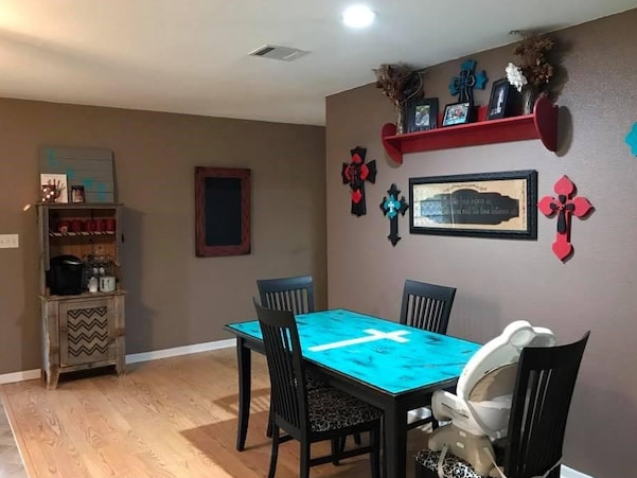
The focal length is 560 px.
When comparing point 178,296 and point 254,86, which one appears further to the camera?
point 178,296

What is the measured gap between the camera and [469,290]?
3.42m

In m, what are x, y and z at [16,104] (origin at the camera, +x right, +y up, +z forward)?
(-2.43, 1.08, 4.49)

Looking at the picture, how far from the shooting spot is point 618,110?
2651mm

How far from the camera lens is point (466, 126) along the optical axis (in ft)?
10.5

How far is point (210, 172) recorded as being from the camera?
17.8 ft

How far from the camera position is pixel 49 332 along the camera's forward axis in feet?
14.1

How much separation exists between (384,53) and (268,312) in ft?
5.64

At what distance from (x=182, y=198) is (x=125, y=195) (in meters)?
0.53

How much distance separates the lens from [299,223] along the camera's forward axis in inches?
239

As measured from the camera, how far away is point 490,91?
319cm

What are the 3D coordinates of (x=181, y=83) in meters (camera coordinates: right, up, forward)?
(-0.97, 1.11, 3.97)

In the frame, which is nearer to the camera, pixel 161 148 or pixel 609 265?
pixel 609 265

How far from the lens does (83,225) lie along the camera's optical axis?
467 centimetres

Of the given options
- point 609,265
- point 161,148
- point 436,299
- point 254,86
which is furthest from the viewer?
point 161,148

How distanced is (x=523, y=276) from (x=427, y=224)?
76cm

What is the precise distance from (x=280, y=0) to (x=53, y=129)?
3033 mm

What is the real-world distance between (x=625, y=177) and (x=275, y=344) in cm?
181

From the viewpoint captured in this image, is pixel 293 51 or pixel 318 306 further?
pixel 318 306

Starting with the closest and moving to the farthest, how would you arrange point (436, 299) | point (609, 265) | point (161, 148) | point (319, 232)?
point (609, 265) → point (436, 299) → point (161, 148) → point (319, 232)

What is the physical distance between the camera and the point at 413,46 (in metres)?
3.14

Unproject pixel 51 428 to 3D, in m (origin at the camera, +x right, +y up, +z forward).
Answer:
(-1.71, -1.21, 3.59)

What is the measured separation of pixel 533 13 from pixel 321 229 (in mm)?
3878
